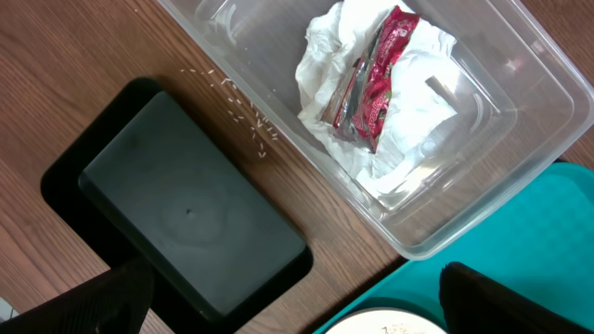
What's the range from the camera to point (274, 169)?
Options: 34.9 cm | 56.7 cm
34.9 cm
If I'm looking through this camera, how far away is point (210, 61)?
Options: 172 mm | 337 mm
337 mm
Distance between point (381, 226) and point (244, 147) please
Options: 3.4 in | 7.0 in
7.0 in
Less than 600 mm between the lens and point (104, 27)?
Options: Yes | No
Yes
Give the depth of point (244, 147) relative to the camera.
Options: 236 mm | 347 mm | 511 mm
347 mm
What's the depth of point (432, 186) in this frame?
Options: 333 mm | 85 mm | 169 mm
333 mm
